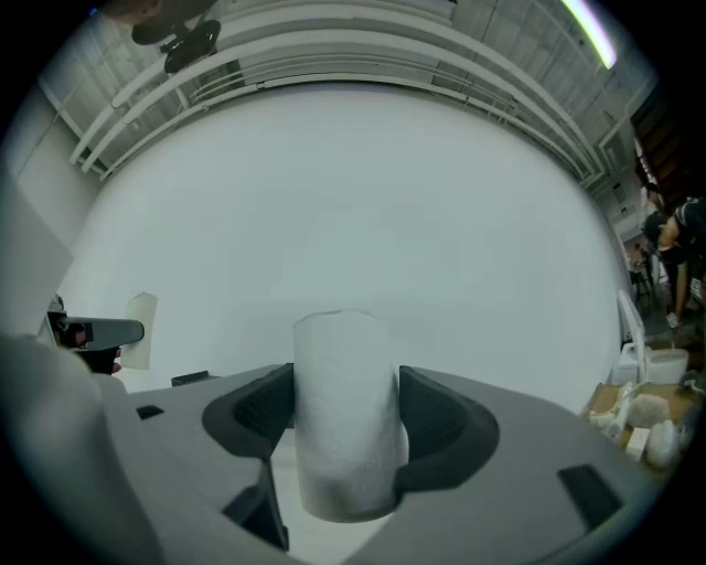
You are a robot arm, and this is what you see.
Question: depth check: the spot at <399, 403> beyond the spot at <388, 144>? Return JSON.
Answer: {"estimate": false}

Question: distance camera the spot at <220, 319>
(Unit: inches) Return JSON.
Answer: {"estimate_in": 10.6}

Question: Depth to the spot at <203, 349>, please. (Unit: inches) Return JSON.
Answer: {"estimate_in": 9.8}

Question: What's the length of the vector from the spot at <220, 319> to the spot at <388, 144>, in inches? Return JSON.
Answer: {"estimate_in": 25.6}

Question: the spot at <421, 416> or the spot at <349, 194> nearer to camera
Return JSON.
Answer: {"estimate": "spot at <421, 416>"}

